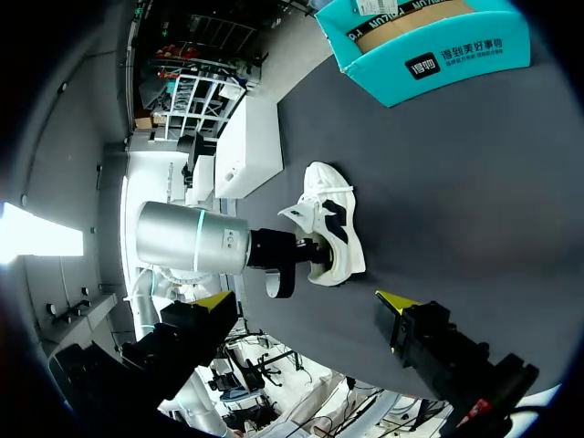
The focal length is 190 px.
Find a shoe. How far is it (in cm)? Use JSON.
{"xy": [323, 212], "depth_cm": 39.1}
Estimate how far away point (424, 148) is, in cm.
28.6
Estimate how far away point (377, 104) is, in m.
0.35
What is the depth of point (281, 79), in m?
2.02
